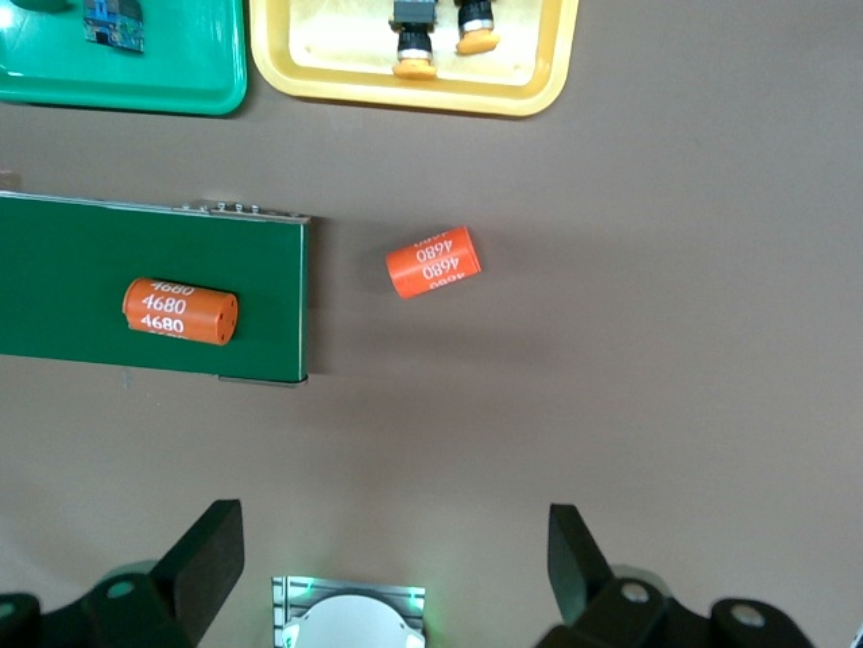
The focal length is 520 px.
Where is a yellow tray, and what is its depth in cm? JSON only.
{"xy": [316, 47], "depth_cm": 45.5}
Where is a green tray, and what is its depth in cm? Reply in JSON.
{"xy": [190, 66], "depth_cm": 46.0}
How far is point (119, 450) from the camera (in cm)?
60.5
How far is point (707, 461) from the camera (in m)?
0.59
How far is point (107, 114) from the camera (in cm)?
47.8
